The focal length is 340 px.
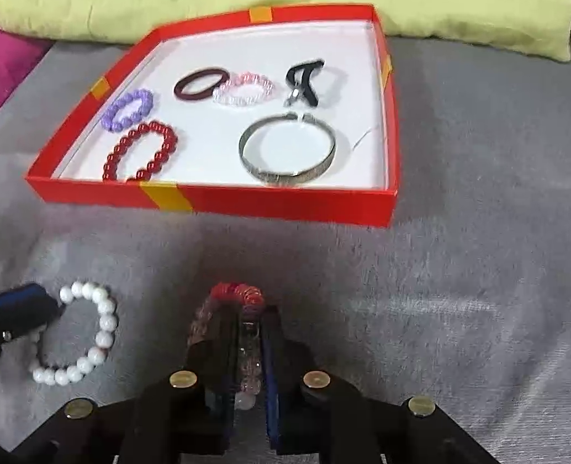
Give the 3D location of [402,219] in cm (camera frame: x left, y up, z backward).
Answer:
(-6.5, 0.7, -18.0)

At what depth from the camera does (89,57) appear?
0.390 meters

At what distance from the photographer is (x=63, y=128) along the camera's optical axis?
0.240m

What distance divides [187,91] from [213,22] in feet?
0.441

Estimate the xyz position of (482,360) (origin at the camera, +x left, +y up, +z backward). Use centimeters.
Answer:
(-9.2, -5.9, -12.9)

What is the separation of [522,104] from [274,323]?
297 millimetres

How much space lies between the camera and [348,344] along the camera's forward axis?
0.472ft

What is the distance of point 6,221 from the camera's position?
0.718 ft

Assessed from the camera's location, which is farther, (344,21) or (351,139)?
(344,21)

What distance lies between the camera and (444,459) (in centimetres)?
5.2

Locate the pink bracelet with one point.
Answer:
(234, 297)

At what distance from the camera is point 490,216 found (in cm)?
17.5

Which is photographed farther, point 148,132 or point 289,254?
point 148,132

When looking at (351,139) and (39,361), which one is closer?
(39,361)

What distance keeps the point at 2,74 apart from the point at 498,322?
685 millimetres

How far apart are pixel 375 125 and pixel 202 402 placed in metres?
0.204

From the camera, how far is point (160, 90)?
0.938ft

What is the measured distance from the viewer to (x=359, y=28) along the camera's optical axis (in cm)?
30.9
